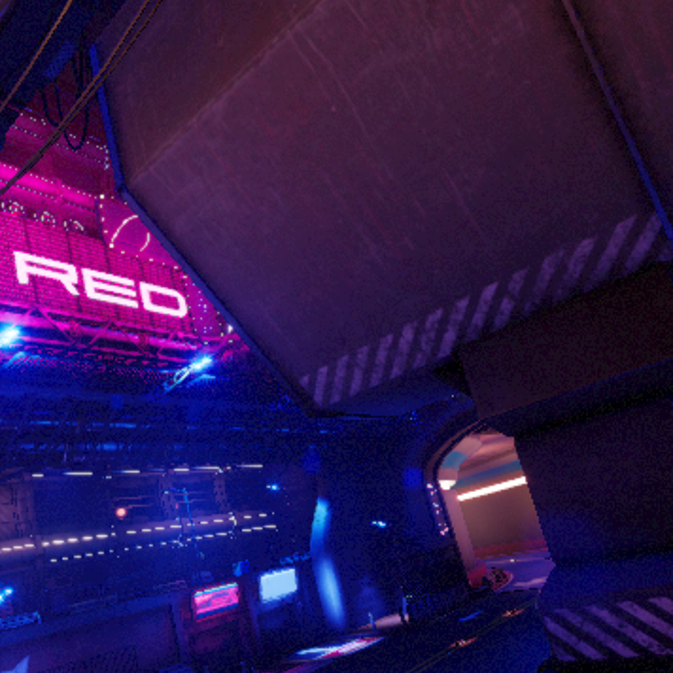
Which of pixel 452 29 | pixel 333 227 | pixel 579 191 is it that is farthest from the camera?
pixel 333 227

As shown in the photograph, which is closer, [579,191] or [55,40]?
[579,191]

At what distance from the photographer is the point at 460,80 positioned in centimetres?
772

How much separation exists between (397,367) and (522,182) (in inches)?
127

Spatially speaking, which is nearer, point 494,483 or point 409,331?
point 409,331

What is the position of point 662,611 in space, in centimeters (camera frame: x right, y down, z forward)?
(392, 340, 762)

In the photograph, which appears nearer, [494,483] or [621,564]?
[621,564]

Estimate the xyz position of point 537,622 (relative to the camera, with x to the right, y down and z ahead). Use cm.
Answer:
(900, 1305, 2732)

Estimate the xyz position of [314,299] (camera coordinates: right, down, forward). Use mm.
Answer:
(-396, -514, 9663)

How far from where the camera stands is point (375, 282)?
9303 mm

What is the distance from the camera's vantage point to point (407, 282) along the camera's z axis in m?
9.20

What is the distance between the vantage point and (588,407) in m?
8.76

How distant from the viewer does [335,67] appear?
25.8ft

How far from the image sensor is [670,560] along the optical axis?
791 centimetres

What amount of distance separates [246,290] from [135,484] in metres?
30.2

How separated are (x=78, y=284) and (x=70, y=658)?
22663 mm

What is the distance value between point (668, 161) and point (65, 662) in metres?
25.7

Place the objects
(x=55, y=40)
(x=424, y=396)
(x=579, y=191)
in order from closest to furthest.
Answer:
(x=579, y=191)
(x=424, y=396)
(x=55, y=40)

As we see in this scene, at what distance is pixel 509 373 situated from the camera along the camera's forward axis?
30.0ft

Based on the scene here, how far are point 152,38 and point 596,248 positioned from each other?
22.3ft

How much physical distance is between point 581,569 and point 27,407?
17.2 metres

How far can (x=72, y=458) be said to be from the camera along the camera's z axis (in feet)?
70.7

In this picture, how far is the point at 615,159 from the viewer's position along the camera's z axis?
7.88m
